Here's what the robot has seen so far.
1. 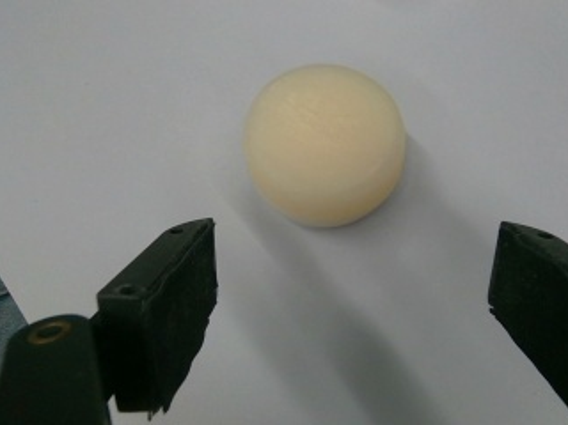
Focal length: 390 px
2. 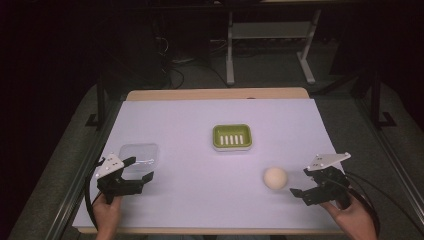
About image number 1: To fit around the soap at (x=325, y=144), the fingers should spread 6.5 centimetres.
